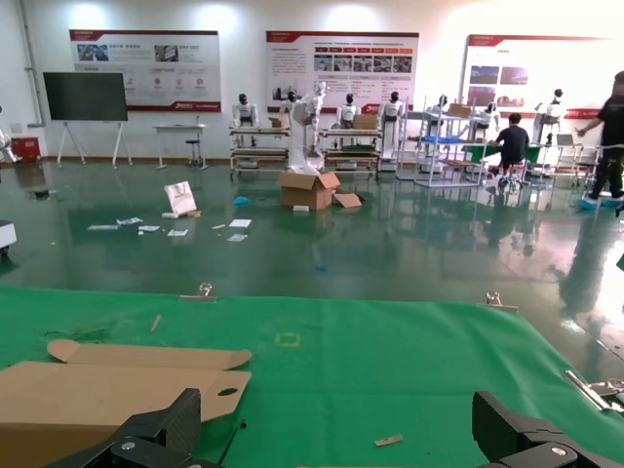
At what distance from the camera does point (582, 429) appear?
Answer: 46 cm
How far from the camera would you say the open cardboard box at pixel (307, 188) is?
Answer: 456 cm
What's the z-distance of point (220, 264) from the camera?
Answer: 327 cm
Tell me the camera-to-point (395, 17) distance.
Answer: 662 cm
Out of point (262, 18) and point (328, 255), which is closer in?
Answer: Point (328, 255)
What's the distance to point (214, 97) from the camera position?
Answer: 709 cm
